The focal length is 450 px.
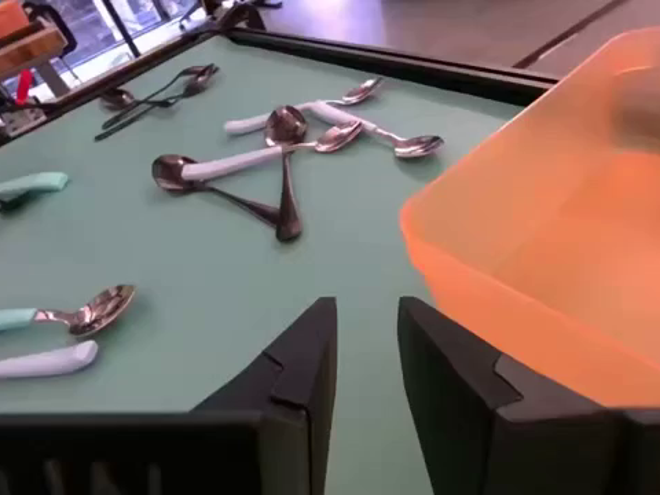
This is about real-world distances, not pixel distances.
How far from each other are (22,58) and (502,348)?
949mm

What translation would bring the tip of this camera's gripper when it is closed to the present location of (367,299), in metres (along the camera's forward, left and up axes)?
(0.123, -0.008, -0.009)

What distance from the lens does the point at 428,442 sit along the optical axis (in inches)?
3.42

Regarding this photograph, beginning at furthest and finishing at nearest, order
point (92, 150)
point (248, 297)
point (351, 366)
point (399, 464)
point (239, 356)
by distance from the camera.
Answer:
1. point (92, 150)
2. point (248, 297)
3. point (239, 356)
4. point (351, 366)
5. point (399, 464)

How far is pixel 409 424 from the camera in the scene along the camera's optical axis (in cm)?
17.9

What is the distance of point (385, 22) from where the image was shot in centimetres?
301.3

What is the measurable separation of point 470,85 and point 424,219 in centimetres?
21.5

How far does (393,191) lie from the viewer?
0.29 metres

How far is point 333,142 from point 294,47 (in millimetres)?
246

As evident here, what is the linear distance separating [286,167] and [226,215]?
5.8cm

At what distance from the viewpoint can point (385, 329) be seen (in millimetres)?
216

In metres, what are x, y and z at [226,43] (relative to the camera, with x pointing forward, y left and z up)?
(0.650, 0.151, 0.298)

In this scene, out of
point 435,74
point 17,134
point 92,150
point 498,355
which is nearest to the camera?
point 498,355

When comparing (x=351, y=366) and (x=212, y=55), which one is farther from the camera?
(x=212, y=55)

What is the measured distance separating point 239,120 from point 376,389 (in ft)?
1.08

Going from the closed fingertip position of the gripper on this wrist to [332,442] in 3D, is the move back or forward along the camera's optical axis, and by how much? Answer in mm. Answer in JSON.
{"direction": "forward", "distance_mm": 74}

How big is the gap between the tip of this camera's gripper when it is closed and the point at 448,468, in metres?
0.04

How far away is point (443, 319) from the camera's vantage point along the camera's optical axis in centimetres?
9.2

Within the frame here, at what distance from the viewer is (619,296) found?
19.1 centimetres

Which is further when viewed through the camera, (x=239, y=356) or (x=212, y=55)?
(x=212, y=55)

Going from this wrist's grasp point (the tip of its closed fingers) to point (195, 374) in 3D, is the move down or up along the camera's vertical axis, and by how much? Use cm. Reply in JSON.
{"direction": "down", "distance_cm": 4.7}

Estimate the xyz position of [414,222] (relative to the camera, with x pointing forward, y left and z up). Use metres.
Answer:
(0.187, -0.035, 0.011)

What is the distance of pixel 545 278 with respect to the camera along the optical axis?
0.685ft

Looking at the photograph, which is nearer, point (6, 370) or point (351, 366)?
point (351, 366)

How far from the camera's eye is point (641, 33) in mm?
218

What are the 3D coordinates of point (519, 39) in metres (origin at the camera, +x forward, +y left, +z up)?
(2.306, -0.989, 1.089)

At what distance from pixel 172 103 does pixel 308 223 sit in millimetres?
327
